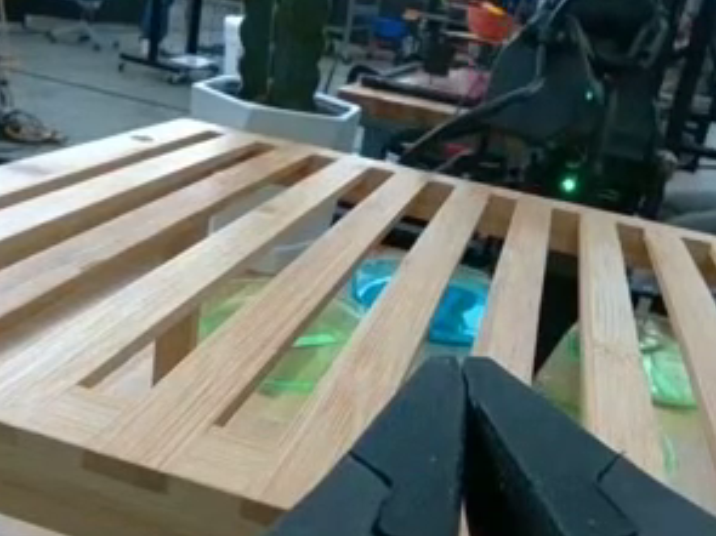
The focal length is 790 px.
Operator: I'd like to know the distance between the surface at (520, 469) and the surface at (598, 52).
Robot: 48.2 centimeters
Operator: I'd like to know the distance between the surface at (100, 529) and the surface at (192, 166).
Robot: 18.5 centimeters
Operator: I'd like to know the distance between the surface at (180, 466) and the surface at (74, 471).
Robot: 2.3 centimeters
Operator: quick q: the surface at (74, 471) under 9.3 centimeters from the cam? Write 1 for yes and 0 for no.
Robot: 0
